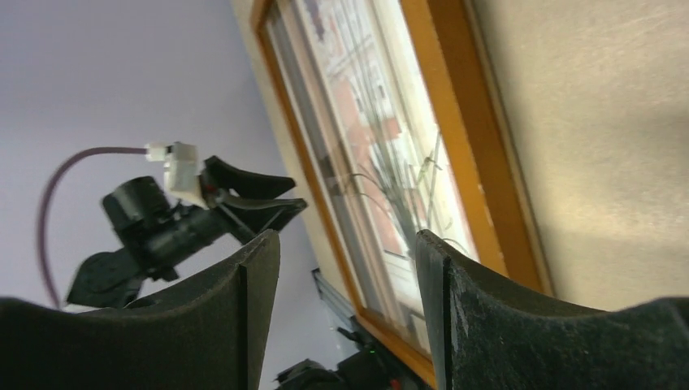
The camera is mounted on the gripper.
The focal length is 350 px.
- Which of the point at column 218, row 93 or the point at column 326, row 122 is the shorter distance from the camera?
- The point at column 326, row 122.
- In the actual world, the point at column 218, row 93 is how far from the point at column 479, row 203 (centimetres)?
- 58.1 cm.
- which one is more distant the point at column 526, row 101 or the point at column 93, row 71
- The point at column 93, row 71.
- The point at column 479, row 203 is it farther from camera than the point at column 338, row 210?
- No.
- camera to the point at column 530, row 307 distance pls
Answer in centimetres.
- 6.9 cm.
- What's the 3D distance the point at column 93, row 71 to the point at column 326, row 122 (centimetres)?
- 43.8 cm.
